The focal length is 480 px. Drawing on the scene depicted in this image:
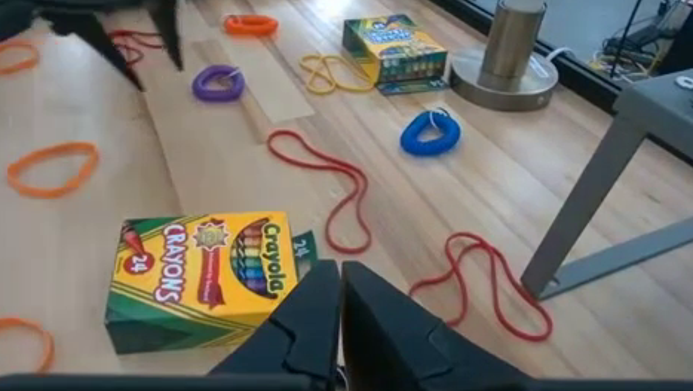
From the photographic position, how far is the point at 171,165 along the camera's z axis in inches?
13.86

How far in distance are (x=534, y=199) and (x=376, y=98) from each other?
0.551 feet

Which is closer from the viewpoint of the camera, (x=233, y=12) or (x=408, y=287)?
(x=408, y=287)

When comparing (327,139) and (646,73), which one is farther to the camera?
(646,73)

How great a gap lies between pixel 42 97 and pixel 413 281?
1.179 ft

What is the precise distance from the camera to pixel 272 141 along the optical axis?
38.6 centimetres

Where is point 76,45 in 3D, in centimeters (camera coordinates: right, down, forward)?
(-28.7, -16.0, 48.4)

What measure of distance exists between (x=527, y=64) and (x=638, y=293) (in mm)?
238

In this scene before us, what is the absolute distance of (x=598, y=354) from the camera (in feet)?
0.878

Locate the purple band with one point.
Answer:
[218,82]

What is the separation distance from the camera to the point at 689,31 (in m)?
2.199

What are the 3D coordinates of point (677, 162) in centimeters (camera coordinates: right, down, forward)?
(26.5, -2.6, 41.0)

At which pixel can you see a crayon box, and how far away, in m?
(212, 275), 0.246 m

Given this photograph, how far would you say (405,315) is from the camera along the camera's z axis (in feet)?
0.254

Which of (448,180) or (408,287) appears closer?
(408,287)

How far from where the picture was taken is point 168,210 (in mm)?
317

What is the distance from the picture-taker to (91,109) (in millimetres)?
398

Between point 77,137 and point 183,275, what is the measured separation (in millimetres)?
201

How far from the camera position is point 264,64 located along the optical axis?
1.579ft
